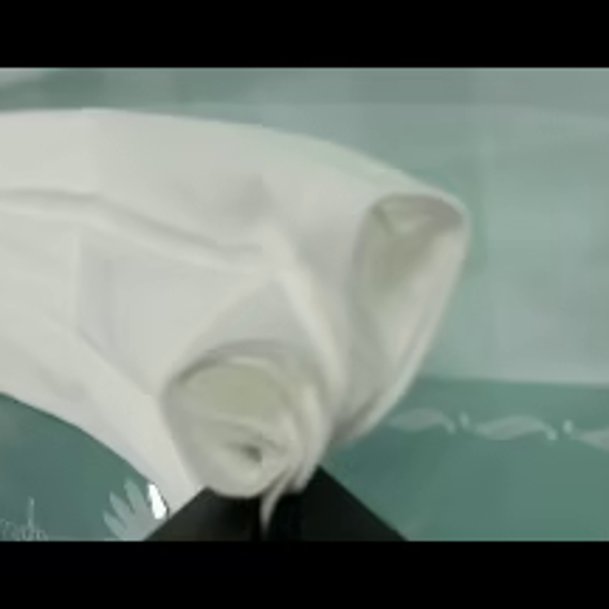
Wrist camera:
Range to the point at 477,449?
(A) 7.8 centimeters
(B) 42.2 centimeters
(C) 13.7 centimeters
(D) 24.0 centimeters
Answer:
D
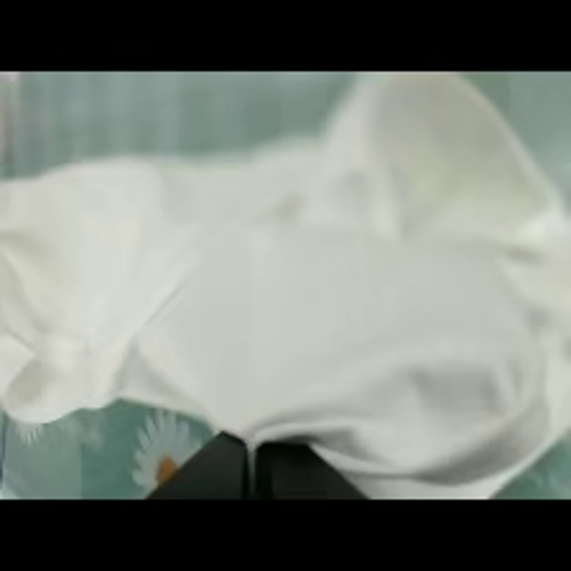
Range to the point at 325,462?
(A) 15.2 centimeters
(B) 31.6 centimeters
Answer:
A
